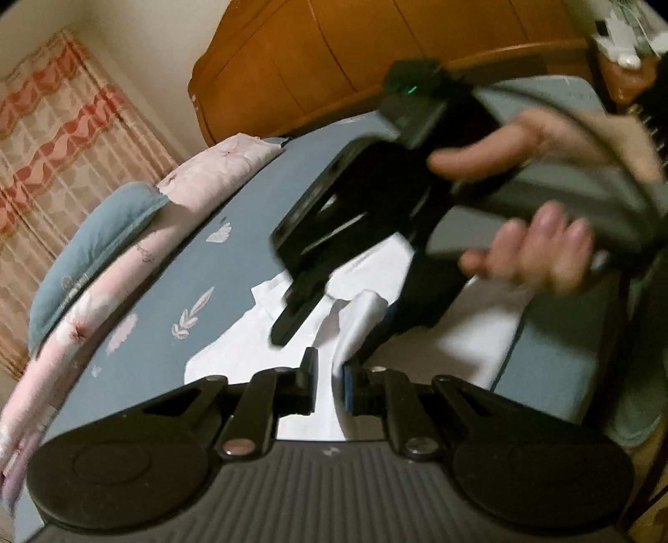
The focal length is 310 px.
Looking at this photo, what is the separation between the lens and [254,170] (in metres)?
0.98

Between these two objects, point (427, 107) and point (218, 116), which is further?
point (218, 116)

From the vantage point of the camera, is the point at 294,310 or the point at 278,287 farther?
the point at 278,287

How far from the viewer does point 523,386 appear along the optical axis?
157 millimetres

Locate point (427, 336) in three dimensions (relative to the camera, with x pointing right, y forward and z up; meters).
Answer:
(0.070, 0.214, -0.039)

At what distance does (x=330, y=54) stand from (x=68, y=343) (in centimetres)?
116.0

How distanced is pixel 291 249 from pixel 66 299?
3.209 feet

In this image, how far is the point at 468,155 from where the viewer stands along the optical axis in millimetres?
105

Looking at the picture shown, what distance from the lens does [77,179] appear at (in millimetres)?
1735

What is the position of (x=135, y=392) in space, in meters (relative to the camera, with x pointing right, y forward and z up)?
(-0.328, 0.422, -0.186)

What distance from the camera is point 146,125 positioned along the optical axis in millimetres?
1960

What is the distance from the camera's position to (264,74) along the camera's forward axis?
94.4 centimetres

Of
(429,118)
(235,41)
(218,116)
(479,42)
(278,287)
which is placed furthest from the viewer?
(218,116)

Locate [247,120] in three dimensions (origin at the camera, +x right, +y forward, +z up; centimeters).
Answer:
(-36.9, 120.5, 72.0)

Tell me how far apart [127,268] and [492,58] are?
107.9cm

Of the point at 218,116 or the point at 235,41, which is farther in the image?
the point at 218,116

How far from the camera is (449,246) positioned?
136 millimetres

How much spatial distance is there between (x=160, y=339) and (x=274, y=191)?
1.399ft

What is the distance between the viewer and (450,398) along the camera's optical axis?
0.256ft

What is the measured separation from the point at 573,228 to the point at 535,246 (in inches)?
0.75

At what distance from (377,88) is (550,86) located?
0.46 m

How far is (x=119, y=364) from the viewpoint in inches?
21.95

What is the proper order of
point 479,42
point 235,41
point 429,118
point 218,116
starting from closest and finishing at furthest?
point 429,118
point 479,42
point 235,41
point 218,116
